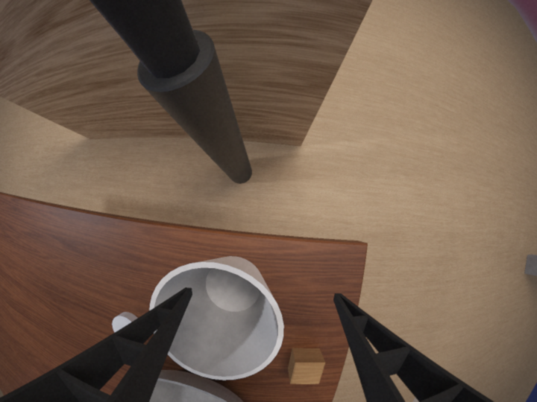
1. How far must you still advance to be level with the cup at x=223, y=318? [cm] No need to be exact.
5 cm
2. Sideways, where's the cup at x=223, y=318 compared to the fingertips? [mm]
36 mm to the left
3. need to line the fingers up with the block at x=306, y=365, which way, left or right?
right
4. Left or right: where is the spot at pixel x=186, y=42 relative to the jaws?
left
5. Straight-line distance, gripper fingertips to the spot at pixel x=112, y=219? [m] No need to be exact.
0.18 m
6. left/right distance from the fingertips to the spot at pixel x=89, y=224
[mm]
197 mm to the left
